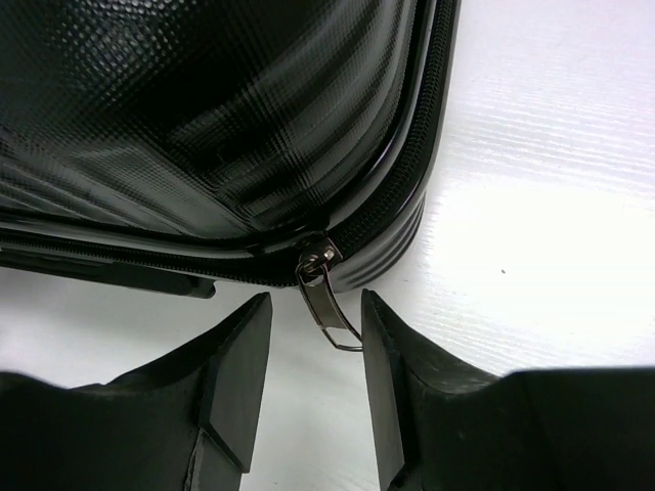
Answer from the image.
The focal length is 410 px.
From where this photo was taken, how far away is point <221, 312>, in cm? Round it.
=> I'd say 26 cm.
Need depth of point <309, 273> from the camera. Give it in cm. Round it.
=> Somewhere near 13 cm.
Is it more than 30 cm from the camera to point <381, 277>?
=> No
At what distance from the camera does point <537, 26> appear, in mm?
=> Roughly 262 mm from the viewpoint.
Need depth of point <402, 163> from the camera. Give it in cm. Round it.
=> Close to 15 cm.
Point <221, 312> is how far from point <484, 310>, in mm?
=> It comes to 161 mm.
